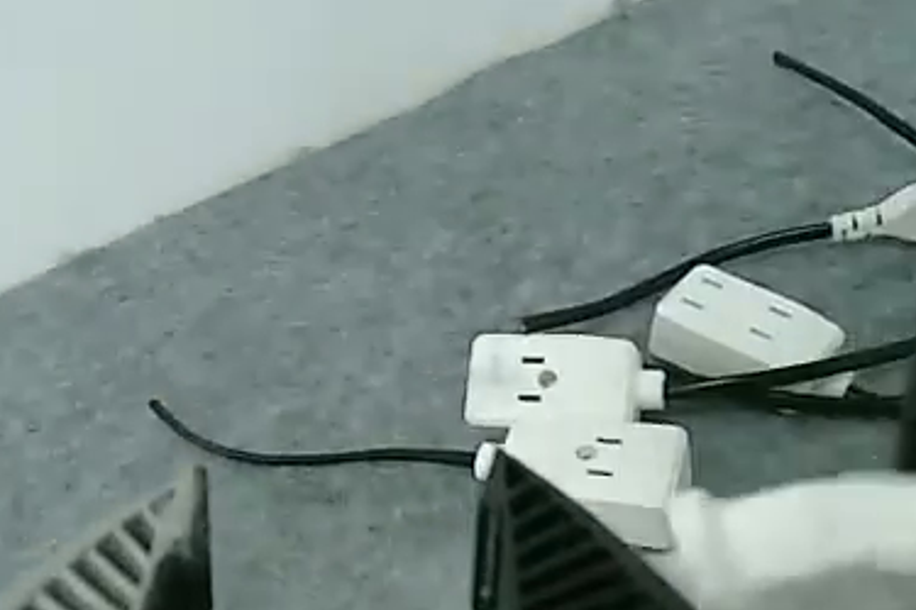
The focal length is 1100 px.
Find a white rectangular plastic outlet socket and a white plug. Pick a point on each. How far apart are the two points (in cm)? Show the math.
White rectangular plastic outlet socket: pixel (626, 472), depth ≈ 28.8 cm
White plug: pixel (716, 325), depth ≈ 32.1 cm
Difference in the image plane ≈ 5.2 cm
Depth difference = 32.1 − 28.8 = 3.3 cm
Straight-line distance = √(difference in the image plane² + depth difference²) = √(5.2² + 3.3²) = 6.2 cm
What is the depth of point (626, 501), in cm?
28.1
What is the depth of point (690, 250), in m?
0.39
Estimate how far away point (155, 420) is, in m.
0.38
